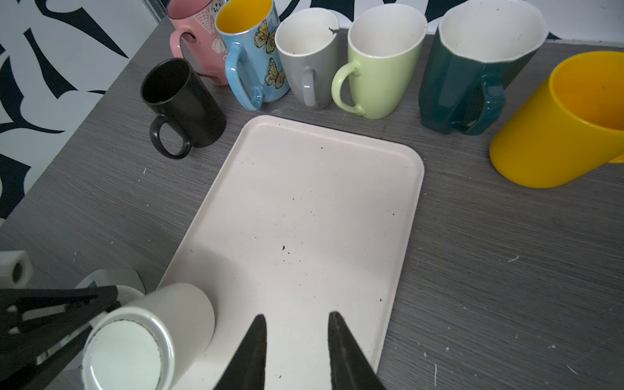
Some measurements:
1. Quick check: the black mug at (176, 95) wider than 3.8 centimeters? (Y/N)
Y.
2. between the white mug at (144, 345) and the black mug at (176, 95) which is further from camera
The black mug.
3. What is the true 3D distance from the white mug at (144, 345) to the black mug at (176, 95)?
26.6 centimeters.
